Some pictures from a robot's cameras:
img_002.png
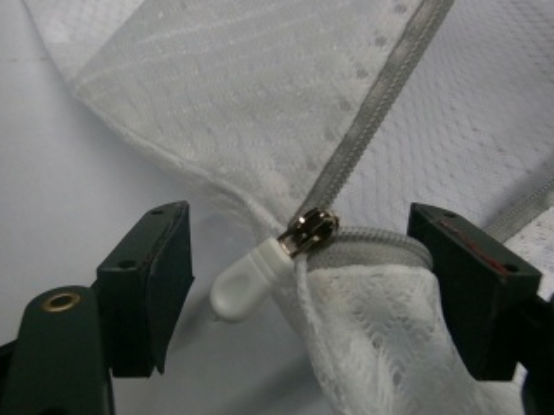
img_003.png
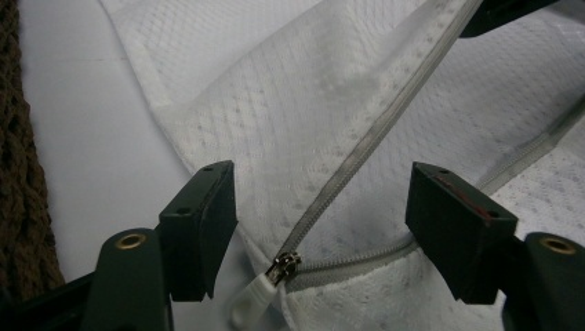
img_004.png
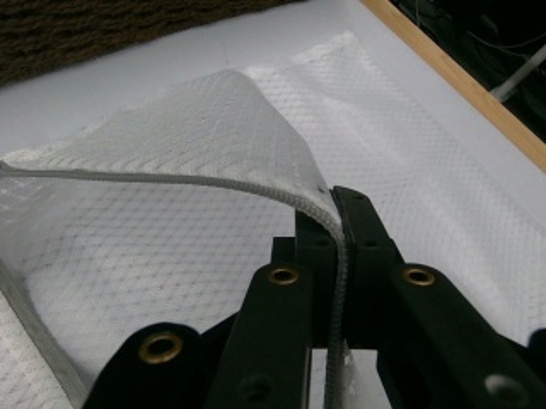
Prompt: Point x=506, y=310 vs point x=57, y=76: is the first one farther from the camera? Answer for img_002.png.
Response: No.

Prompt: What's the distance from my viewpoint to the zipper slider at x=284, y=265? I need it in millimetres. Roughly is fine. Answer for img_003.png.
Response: 85 mm.

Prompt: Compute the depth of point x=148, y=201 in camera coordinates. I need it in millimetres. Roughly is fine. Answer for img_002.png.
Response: 130 mm from the camera.

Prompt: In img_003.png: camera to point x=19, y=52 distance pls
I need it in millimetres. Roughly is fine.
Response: That's 178 mm.

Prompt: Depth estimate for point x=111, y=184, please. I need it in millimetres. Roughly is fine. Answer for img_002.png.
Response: Maybe 134 mm.

